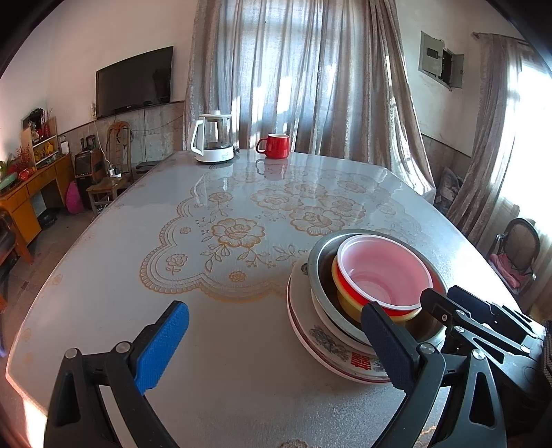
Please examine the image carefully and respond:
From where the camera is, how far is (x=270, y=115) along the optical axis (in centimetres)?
161.1

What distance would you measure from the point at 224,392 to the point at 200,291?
0.131 metres

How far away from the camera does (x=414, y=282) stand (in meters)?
0.206

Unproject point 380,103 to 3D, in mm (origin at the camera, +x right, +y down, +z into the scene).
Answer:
(913, -1171, 1368)

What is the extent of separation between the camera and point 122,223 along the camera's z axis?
13.82 inches

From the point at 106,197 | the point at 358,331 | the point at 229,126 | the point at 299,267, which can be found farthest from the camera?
the point at 106,197

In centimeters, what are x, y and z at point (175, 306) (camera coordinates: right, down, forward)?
(-4.9, 3.3, 9.3)

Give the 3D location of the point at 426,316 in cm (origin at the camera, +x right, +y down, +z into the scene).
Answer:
(16.8, 8.4, 17.7)

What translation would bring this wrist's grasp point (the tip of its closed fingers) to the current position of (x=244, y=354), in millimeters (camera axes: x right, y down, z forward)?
(-29, 80, 60)

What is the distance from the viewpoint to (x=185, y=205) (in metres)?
0.422

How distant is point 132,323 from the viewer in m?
0.195

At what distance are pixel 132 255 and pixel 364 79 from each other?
6.575 feet

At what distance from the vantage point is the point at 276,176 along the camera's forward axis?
59.5 cm

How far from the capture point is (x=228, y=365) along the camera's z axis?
0.178m

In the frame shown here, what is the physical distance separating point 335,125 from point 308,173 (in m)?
1.356

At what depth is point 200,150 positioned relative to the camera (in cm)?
61.0

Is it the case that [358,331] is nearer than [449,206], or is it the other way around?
[358,331]

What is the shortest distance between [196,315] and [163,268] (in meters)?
0.098

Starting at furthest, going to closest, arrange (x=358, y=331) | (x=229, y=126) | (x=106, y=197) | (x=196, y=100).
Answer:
1. (x=106, y=197)
2. (x=196, y=100)
3. (x=229, y=126)
4. (x=358, y=331)

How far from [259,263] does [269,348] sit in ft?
0.423

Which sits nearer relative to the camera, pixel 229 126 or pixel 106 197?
pixel 229 126

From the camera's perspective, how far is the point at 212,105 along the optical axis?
1.549m

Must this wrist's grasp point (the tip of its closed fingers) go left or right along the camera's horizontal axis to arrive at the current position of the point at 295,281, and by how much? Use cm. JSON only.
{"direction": "right", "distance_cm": 2.3}

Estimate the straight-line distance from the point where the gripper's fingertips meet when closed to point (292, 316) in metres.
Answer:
0.081

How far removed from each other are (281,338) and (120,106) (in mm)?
2487

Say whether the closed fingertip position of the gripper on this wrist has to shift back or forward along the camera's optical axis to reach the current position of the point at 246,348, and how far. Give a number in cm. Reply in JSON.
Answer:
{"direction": "forward", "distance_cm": 6.6}
